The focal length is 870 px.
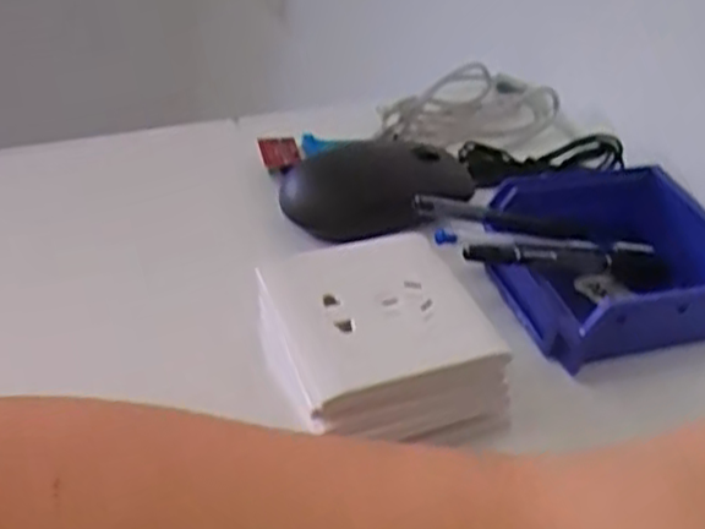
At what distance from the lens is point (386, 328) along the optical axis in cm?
36.2

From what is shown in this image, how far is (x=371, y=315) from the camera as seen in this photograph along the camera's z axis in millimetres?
367

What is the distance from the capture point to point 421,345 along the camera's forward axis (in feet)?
1.159

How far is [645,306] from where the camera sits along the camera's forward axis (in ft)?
1.283

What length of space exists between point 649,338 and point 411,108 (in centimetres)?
21.5

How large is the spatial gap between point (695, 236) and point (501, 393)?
0.146 meters

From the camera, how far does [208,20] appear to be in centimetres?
65.1

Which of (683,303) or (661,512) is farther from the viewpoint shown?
(683,303)

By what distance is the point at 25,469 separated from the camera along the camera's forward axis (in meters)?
0.260

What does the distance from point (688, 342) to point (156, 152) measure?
1.152 feet

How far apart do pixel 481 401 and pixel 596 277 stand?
0.131 m

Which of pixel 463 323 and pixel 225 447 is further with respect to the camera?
pixel 463 323

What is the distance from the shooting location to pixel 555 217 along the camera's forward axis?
1.491 ft

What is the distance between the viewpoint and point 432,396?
13.98 inches

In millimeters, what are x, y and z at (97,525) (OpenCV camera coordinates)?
(-74, 76, 251)

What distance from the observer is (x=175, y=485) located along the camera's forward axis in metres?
0.259

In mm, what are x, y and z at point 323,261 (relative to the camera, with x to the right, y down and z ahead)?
(-13, -1, 390)

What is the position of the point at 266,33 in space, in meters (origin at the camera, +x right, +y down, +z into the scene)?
(-0.077, -0.205, 0.771)

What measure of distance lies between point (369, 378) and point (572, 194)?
0.176 meters

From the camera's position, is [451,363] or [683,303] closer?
[451,363]

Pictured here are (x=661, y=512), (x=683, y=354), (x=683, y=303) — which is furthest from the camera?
(x=683, y=354)

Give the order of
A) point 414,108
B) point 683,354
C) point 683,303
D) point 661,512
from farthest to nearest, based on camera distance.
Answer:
point 414,108 > point 683,354 > point 683,303 > point 661,512

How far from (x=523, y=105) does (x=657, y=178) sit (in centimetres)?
13.9
